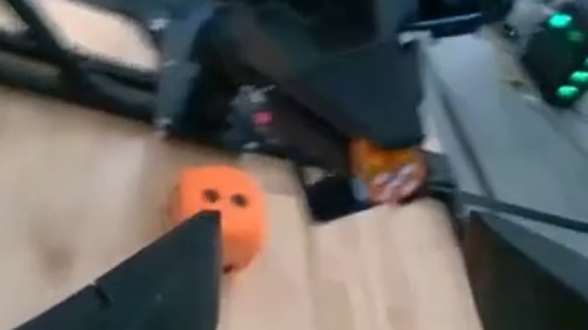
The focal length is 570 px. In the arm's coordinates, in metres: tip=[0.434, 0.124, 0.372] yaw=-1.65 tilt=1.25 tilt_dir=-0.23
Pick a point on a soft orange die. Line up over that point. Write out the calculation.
Soft orange die: pixel (219, 187)
Where the gripper would land: below the image
Offset right in the image ~ 0.047 m
Offset up in the image ~ 0.311 m
Image right, in the arm's axes = (cos(yaw), sin(yaw)) = (cos(-1.65), sin(-1.65)) = (-0.079, -0.997)
Image up, in the arm's axes = (-sin(yaw), cos(yaw)) = (0.997, -0.079)
Move = offset right * image right + offset up * image up = 0.047 * (-0.079, -0.997) + 0.311 * (0.997, -0.079) = (0.306, -0.071) m
Target = tip + move = (0.434, 0.124) + (0.306, -0.071) = (0.740, 0.053) m
Distance to move = sqrt(0.306**2 + (-0.071)**2) = 0.314 m
Lined up to begin with (within 0.02 m)? 0.314 >= 0.02, so no
